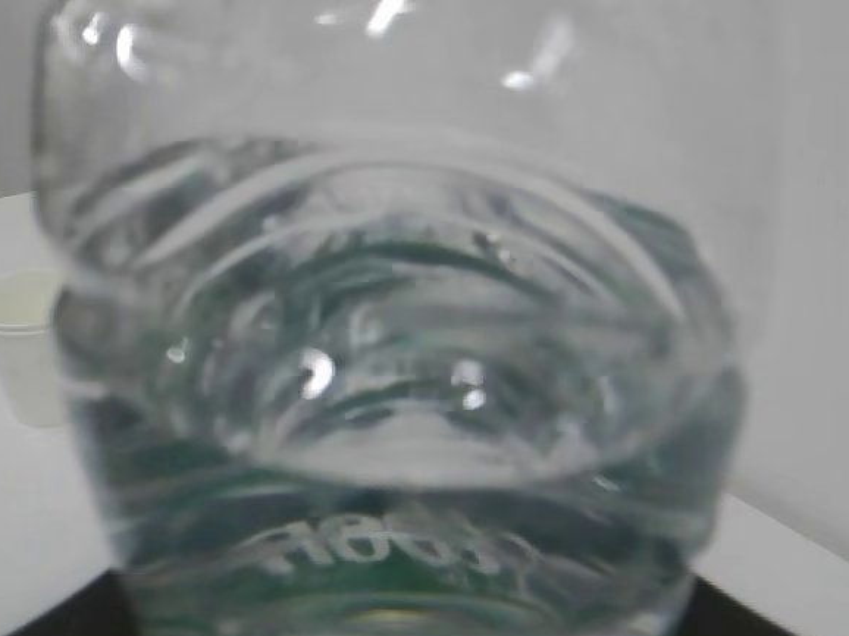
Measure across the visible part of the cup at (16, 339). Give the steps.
Actual size ≈ 9.8 cm
Edges: (13, 273), (20, 421)
Size in pixels = √((20 - 13)² + (421 - 273)²) = 148 px
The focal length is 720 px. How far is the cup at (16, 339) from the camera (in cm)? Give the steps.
Distance from the camera = focal length × actual size / size in pixels = 720 × 9.8 / 148 = 47.7 cm
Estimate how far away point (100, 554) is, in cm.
40.8
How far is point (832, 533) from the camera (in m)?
0.47
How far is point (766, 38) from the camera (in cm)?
38.0
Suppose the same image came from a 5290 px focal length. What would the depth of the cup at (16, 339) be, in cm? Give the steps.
Distance from the camera = focal length × actual size / size in pixels = 5290 × 9.8 / 148 = 350.3 cm
